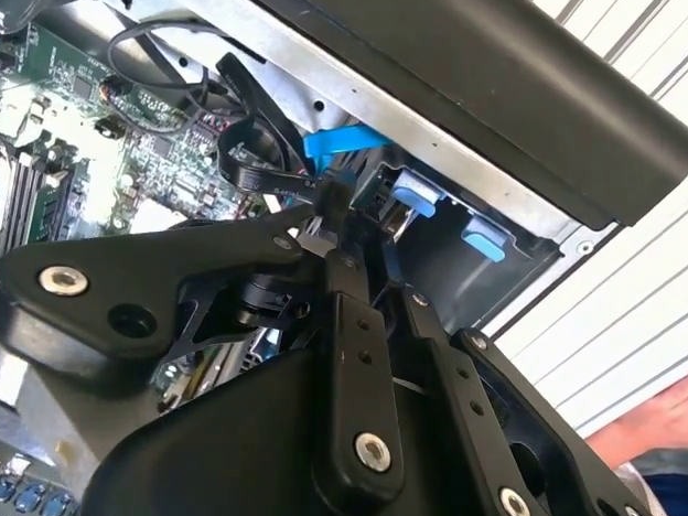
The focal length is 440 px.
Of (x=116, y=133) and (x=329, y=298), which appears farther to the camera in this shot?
(x=116, y=133)

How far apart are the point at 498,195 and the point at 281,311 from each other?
75mm

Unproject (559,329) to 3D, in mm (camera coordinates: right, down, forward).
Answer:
(181, 60, 364)

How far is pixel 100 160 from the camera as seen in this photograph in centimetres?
30.7

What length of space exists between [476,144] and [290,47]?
5.9cm

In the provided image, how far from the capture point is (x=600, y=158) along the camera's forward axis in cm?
12.6

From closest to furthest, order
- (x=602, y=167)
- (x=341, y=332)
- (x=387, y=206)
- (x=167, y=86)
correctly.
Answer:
(x=341, y=332), (x=602, y=167), (x=387, y=206), (x=167, y=86)

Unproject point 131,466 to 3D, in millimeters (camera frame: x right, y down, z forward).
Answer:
(-27, 27, 56)

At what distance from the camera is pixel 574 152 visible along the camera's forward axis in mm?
126

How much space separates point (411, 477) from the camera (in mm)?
73

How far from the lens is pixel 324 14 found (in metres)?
0.11

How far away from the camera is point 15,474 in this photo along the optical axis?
343mm

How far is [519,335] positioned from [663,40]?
0.758 feet

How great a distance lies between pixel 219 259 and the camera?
9.3 cm

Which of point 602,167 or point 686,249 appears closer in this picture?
point 602,167

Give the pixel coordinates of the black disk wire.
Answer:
[262,175]

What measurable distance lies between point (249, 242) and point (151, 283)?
0.03m

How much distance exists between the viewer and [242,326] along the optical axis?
110 mm
